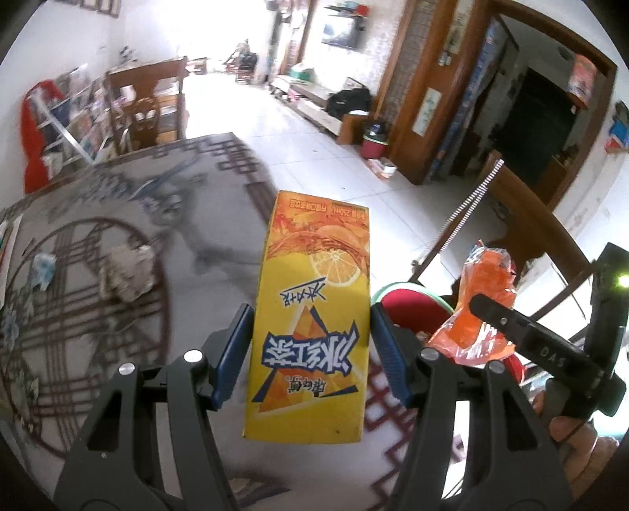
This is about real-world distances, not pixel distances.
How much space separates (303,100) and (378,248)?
226.0 centimetres

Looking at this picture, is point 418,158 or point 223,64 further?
point 223,64

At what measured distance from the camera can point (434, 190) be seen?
2.26 meters

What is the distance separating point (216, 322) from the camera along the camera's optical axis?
0.900 feet

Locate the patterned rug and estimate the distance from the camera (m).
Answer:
[117, 235], 0.317 m

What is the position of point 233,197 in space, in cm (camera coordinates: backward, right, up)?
(-43.1, -14.8, 9.2)

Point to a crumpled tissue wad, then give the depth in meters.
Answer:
[125,271], 0.231 meters

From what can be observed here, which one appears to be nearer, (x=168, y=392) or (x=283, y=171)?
(x=168, y=392)

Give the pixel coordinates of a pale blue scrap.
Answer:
[43,267]

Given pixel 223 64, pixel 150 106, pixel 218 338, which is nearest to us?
pixel 218 338

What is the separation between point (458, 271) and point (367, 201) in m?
0.89

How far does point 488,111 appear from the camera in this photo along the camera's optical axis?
6.693 ft

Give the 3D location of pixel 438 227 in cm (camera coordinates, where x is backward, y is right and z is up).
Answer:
(-183.1, 104.9, 15.9)

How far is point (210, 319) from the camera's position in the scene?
0.903 feet

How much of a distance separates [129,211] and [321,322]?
44.2 centimetres

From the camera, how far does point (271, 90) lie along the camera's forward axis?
3.46 metres

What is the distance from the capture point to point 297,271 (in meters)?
0.12

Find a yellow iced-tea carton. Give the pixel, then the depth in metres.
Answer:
(310,315), 0.107 metres

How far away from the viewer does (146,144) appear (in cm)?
88.5

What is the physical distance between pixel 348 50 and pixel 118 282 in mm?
3271

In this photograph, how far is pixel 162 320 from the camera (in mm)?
256
